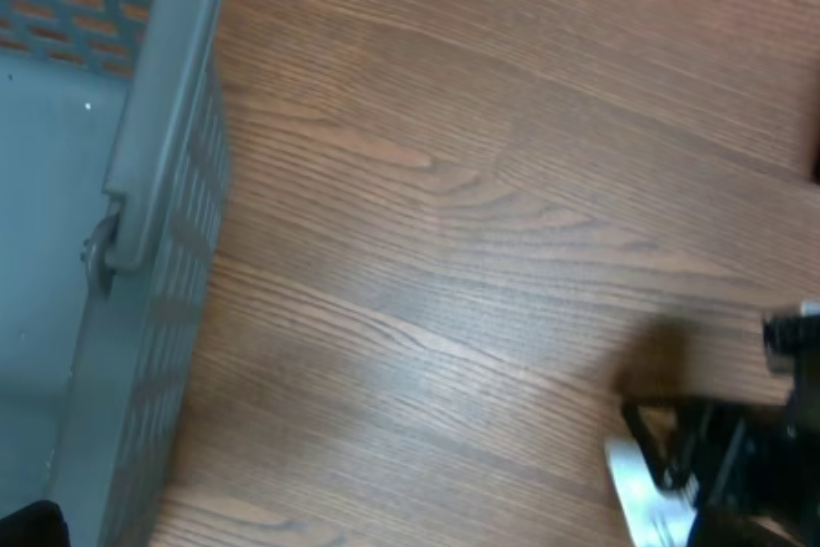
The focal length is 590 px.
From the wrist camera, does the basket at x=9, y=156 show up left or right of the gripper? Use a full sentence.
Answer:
The basket at x=9, y=156 lies to the gripper's left.
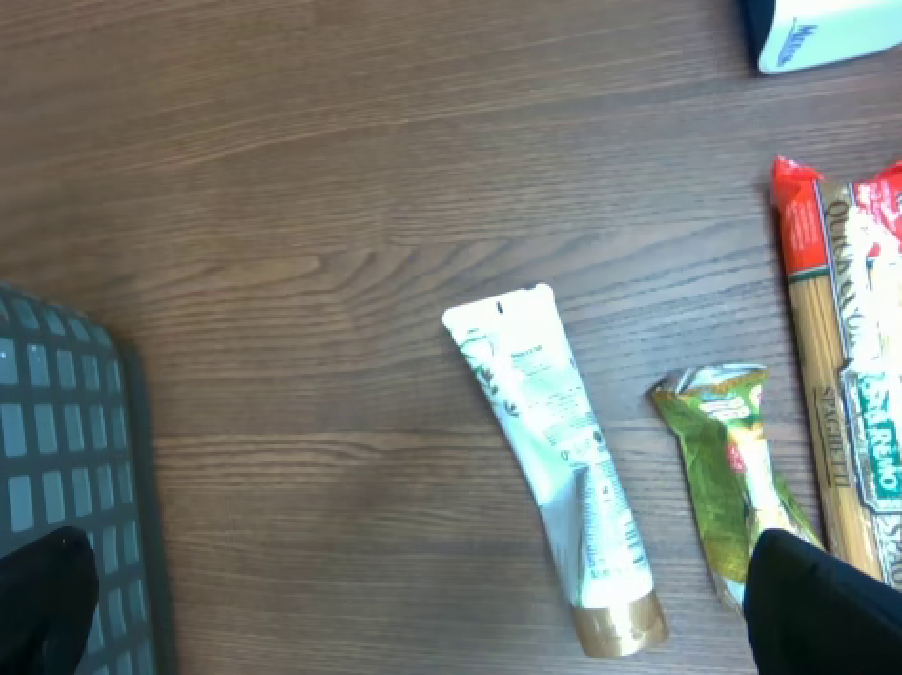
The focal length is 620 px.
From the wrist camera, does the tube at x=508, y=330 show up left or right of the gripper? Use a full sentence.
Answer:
The tube at x=508, y=330 lies to the gripper's right.
